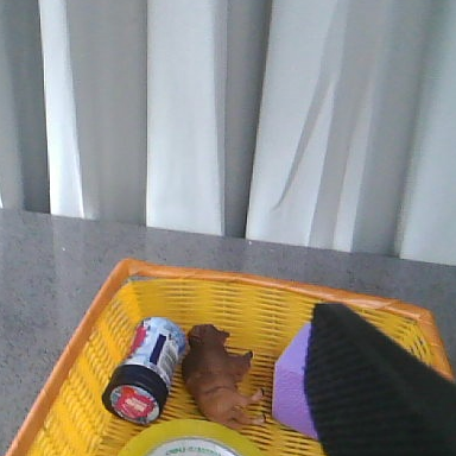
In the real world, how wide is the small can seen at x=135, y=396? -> Around 4.1 centimeters across.
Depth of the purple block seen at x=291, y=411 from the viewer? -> Maybe 45.4 centimeters.
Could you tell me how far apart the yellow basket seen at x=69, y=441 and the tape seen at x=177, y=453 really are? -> The distance is about 7.7 centimeters.
